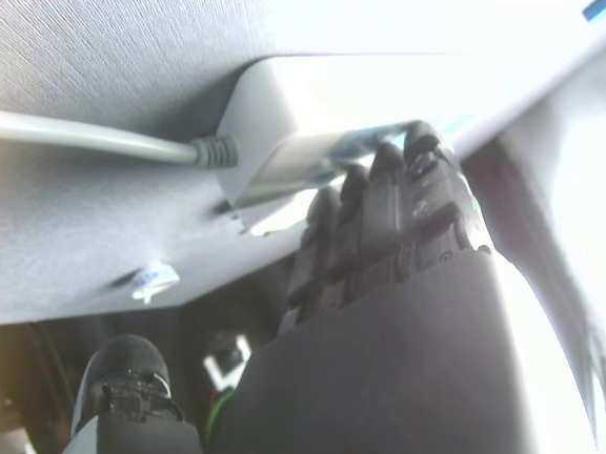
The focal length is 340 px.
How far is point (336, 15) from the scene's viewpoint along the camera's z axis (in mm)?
122

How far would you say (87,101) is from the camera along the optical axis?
0.106 meters

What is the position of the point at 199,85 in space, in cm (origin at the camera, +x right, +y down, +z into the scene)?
(-3.5, -4.8, 12.2)

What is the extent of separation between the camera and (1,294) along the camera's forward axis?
0.220 m

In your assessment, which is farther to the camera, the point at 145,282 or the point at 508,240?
the point at 508,240

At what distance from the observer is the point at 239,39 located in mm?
112

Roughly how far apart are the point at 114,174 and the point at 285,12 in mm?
96

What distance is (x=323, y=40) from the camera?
0.432 ft

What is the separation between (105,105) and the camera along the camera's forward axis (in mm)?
110

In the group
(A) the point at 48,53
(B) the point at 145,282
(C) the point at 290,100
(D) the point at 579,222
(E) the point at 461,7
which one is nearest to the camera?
(A) the point at 48,53

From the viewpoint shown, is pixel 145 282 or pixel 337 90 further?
pixel 145 282

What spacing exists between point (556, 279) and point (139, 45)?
0.647 m

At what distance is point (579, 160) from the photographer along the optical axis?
447mm

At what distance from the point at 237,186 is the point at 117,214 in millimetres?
86

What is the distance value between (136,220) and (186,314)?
53.8 centimetres

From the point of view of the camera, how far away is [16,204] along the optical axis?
0.139 meters

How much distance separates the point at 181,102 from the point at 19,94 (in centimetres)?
4.7

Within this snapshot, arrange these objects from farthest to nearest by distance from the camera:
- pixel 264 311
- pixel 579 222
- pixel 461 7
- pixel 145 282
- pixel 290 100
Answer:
pixel 264 311 > pixel 579 222 > pixel 145 282 > pixel 461 7 > pixel 290 100

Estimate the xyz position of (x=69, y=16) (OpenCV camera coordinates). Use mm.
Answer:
(-52, -47, 80)

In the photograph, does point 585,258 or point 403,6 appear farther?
point 585,258

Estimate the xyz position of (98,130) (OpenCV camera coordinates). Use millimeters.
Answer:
(-63, -29, 111)

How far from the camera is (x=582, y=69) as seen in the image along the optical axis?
1.305 feet

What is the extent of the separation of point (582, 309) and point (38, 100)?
26.78 inches
